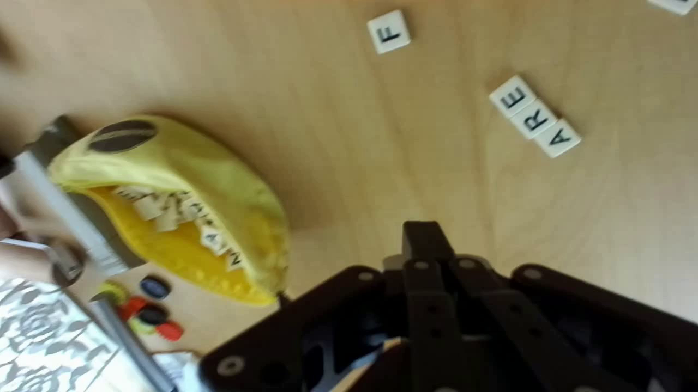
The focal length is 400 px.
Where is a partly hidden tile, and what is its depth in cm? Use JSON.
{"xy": [534, 118], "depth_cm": 22.4}
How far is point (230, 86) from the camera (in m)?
0.260
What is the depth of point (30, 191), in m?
0.379
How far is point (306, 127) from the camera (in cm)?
26.4
